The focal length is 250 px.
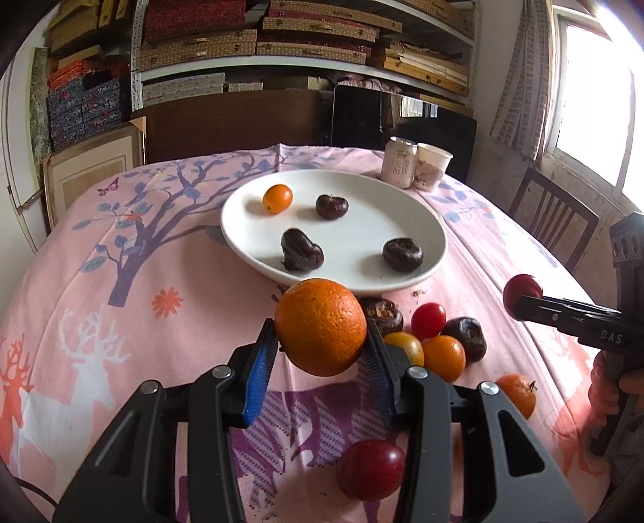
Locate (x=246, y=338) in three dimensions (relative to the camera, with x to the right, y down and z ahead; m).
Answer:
(-0.054, 0.056, 0.177)

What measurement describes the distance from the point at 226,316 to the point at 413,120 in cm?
131.6

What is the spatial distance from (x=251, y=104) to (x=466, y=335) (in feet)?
3.730

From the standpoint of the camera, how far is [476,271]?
26.6 cm

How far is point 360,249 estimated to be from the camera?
266 mm

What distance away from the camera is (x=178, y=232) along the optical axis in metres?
0.267

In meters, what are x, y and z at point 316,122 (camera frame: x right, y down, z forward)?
(-0.008, -0.670, 1.032)

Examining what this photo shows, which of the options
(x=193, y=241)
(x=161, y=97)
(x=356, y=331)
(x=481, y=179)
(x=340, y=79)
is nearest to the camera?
(x=356, y=331)

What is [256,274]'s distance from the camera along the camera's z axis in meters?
0.229

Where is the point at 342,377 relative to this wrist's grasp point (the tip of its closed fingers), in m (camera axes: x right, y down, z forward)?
(0.017, 0.045, 0.031)

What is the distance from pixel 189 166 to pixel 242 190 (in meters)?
0.243

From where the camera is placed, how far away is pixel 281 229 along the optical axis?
0.279 m

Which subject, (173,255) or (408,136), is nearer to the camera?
(173,255)

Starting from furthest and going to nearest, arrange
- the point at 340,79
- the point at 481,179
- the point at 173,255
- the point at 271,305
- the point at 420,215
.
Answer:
the point at 481,179 → the point at 340,79 → the point at 420,215 → the point at 173,255 → the point at 271,305

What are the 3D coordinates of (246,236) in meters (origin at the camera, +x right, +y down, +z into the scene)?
(-0.077, -0.030, 0.253)

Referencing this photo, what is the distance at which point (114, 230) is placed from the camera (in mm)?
262

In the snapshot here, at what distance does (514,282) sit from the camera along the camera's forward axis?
0.158 m

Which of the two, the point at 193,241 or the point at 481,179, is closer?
the point at 193,241

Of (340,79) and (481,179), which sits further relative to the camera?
(481,179)

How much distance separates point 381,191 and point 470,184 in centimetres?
143.0

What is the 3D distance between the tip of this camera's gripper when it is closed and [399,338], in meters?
0.060

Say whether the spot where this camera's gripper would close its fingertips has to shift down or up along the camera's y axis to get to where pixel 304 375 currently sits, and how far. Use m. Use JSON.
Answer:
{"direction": "down", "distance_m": 0.043}

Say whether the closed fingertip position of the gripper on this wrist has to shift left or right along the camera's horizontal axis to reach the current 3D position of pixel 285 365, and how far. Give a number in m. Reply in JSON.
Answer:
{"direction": "left", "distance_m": 0.023}

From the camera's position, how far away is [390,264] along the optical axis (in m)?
0.239

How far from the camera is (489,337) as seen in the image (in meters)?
0.192

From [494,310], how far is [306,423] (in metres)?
0.221

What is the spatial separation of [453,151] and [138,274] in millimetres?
1583
